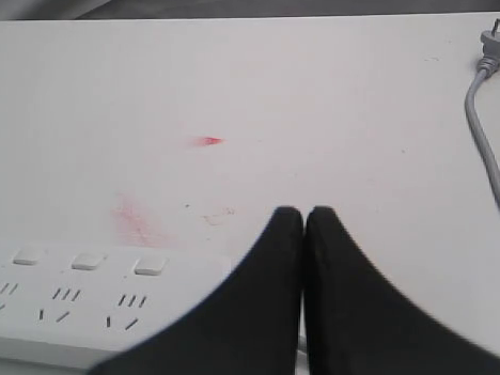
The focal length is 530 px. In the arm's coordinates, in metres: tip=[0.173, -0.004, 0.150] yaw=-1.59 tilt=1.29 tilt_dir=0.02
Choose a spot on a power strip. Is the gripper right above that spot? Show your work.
Power strip: at (53, 301)
Going straight down, the gripper lands: below the picture
Offset right in the picture ~ -0.159 m
Offset up in the picture ~ 0.110 m
Picture right, in the arm's axes = (cos(yaw), sin(yaw)) = (cos(-1.59), sin(-1.59)) = (-0.019, -1.000)
Picture up, in the arm's axes = (-sin(yaw), cos(yaw)) = (1.000, -0.019)
Move = offset right * picture right + offset up * picture up = -0.159 * (-0.019, -1.000) + 0.110 * (1.000, -0.019) = (0.113, 0.157) m
Goal = tip + move = (0.173, -0.004) + (0.113, 0.157) = (0.286, 0.153) m
Distance to move = sqrt(0.113**2 + 0.157**2) = 0.193 m
Lined up (within 0.02 m)? 0.193 >= 0.02, so no
